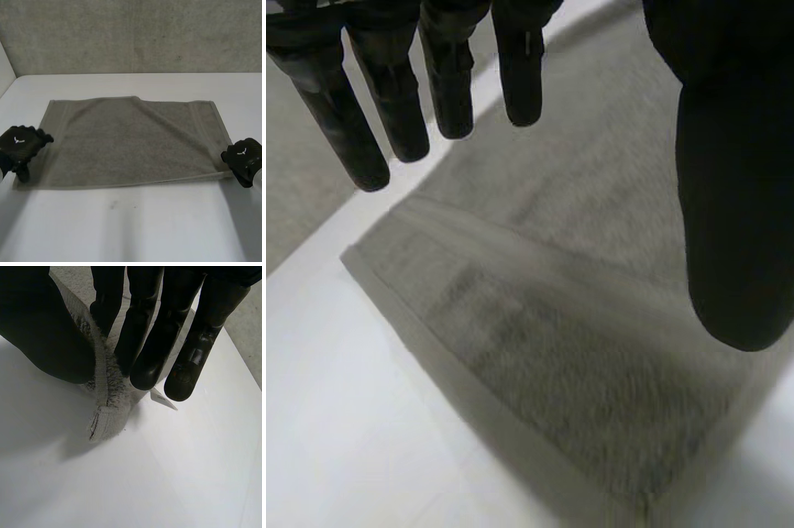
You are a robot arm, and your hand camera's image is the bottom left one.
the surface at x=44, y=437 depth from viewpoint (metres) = 0.140
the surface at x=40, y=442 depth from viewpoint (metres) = 0.137
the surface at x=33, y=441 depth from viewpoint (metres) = 0.134
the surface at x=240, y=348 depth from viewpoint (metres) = 0.633
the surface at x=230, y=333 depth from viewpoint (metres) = 0.632
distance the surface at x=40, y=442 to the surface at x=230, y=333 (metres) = 0.638
